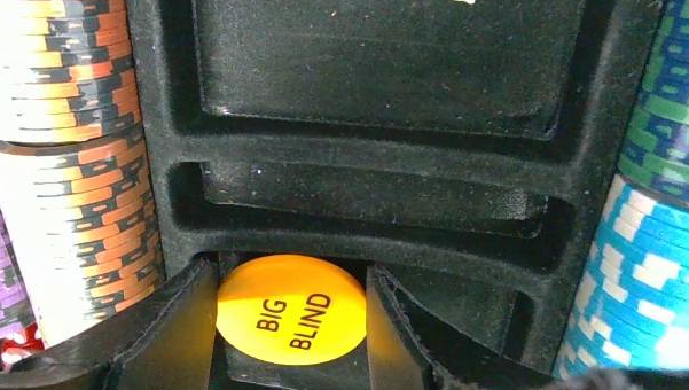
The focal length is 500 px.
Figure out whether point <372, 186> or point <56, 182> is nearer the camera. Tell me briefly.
It's point <56, 182>.
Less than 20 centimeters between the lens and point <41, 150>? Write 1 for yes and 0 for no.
1
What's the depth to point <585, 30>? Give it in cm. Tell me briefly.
Close to 11.0 centimeters.
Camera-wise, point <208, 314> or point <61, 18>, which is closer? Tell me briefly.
point <61, 18>
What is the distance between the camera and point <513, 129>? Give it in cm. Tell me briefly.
Roughly 12.6 centimeters.
